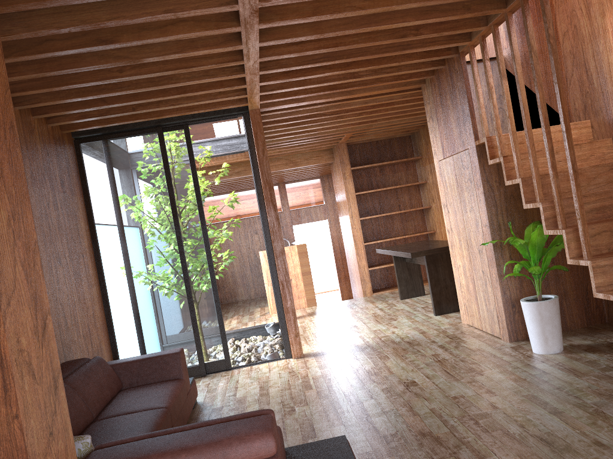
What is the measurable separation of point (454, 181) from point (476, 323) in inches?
50.8

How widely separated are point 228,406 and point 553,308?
237cm

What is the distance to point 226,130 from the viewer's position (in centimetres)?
687

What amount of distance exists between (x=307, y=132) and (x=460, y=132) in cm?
251

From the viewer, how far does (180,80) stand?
3668 mm

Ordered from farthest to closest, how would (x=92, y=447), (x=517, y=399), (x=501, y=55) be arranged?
(x=501, y=55), (x=517, y=399), (x=92, y=447)

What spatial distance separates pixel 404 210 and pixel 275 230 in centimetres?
355

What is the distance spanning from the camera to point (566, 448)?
234 centimetres

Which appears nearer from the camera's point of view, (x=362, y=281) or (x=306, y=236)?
(x=362, y=281)

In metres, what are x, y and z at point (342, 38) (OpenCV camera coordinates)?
(0.18, -1.28, 3.50)

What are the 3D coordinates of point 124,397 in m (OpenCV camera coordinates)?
(-1.17, 1.02, 3.27)

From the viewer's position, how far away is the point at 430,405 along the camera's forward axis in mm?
3122

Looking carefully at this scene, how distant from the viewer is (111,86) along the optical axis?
11.9ft

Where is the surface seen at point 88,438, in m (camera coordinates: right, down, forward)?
(-0.76, 0.69, 1.77)

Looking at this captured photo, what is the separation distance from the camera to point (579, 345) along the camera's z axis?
12.3 feet

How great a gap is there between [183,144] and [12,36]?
2315 mm

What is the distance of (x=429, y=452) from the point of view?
253 cm

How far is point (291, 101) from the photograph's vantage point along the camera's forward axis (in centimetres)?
483

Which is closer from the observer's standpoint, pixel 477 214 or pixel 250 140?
pixel 477 214

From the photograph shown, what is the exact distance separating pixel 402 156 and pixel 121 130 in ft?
15.6

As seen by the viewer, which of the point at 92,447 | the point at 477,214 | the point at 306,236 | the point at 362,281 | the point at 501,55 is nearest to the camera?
the point at 92,447

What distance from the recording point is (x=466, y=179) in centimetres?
442
